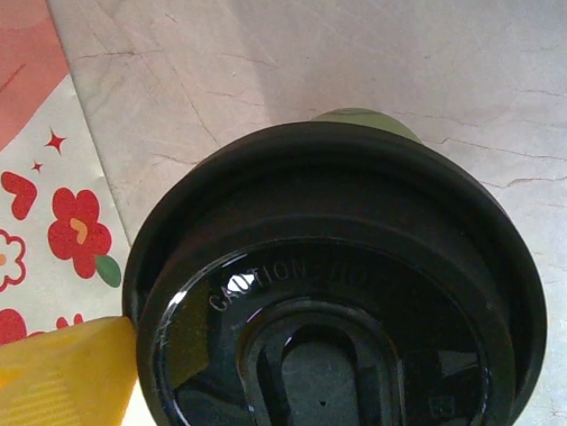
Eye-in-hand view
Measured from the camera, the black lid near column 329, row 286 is 7cm away.
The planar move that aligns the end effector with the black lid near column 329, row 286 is 0cm to the left and 2cm up.
